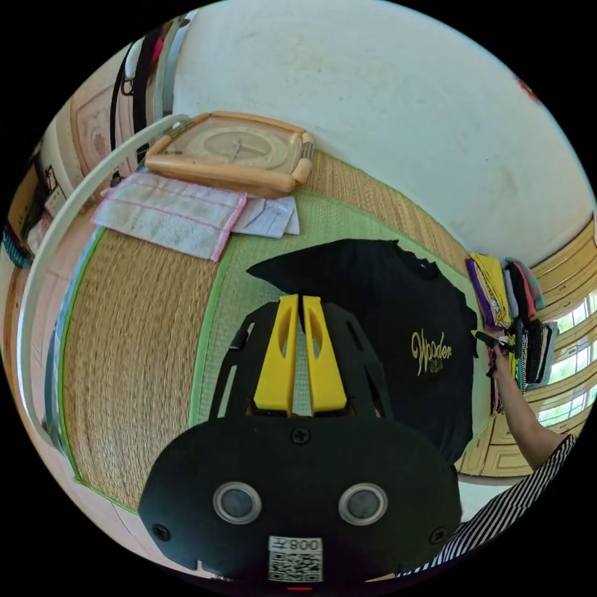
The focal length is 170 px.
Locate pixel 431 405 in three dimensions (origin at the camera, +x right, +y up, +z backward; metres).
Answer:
(0.338, -0.260, -0.327)

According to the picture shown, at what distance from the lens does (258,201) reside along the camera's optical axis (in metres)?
0.32

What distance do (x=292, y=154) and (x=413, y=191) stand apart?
21.75 inches

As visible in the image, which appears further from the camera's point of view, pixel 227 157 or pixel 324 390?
pixel 227 157

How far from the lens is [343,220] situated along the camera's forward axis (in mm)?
390

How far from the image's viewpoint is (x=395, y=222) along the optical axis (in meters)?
0.48

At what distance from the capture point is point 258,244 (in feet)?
0.96

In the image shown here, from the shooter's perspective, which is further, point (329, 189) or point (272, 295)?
point (329, 189)

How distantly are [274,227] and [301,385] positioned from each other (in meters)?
0.27

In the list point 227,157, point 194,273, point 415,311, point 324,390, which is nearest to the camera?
point 324,390

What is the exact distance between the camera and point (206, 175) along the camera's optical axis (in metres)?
0.25

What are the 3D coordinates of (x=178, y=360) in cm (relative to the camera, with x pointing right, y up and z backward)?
(-16.7, -7.7, -19.9)

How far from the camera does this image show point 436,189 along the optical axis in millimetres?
520

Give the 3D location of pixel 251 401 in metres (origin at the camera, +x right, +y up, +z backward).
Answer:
(-0.020, -0.039, -0.062)

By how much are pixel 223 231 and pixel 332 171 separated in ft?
1.38

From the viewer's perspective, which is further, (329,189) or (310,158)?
(329,189)

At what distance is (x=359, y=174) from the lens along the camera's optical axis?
0.51 m

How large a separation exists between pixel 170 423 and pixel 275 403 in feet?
0.77

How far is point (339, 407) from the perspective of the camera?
6.1 centimetres

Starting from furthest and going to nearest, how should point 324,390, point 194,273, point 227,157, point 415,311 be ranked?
1. point 415,311
2. point 227,157
3. point 194,273
4. point 324,390

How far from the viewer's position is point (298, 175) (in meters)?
0.30

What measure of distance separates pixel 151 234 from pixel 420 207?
0.96 m

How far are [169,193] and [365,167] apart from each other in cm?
64.5
